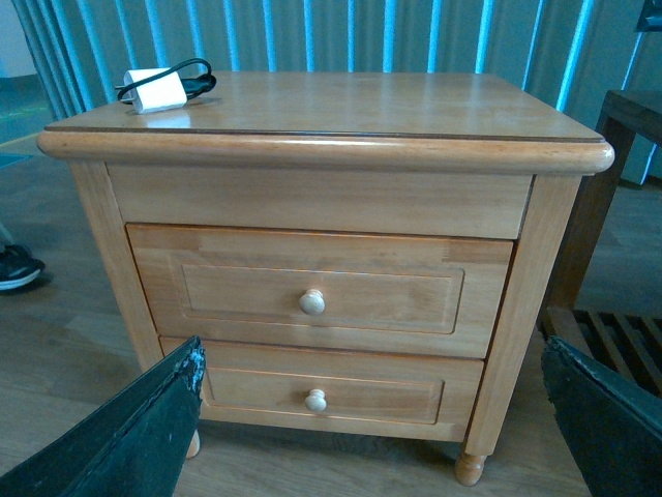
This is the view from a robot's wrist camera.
Tell me how to nudge the arm so it's aiming right at the charger seen at (x=156, y=90). Left by 6.9 inches, then up by 0.4 inches
If the hand keeps moving straight where it points, how far until the fingertips are level with the pale round knob seen at (x=311, y=302)? ~9.8 inches
Along the gripper's forward direction, how far do the fingertips have left to the charger seen at (x=156, y=90)? ~13.3 inches
Tell me the sideways distance I'd have to cover to line up with the pale round knob seen at (x=311, y=302). Left by 1.1 inches
